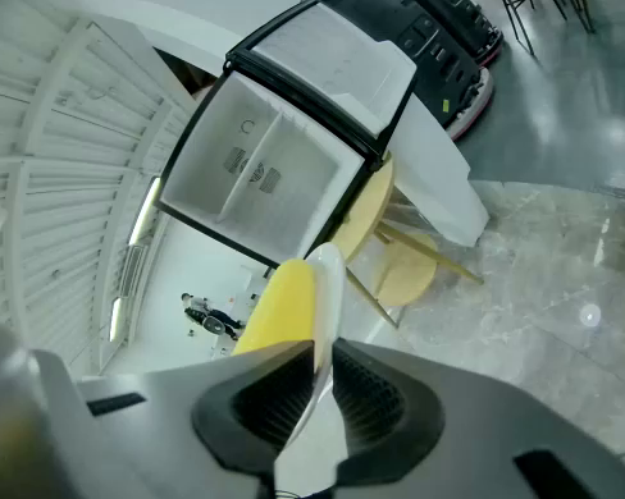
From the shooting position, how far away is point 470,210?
706mm

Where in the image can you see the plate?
(325,293)

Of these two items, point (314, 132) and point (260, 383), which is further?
point (314, 132)

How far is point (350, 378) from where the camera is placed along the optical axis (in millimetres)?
88

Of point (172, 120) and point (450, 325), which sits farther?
point (172, 120)

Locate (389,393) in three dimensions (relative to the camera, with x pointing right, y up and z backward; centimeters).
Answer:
(2.9, -5.6, -6.1)

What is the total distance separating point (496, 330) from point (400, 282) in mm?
452

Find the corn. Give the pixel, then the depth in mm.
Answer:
(279, 307), 139 mm

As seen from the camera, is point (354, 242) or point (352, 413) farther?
point (354, 242)

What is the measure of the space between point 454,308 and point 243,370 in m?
0.985

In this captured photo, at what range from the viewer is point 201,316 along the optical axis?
3565 millimetres

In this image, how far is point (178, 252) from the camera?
339.5cm

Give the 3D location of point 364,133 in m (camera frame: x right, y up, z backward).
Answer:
(0.125, 0.288, -0.426)

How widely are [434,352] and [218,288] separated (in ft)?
12.510

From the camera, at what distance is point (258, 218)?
69.2cm

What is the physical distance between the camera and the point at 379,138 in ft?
1.450

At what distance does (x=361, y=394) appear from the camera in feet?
0.259

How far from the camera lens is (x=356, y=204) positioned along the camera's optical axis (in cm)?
51.9

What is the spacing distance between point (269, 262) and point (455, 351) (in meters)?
0.836
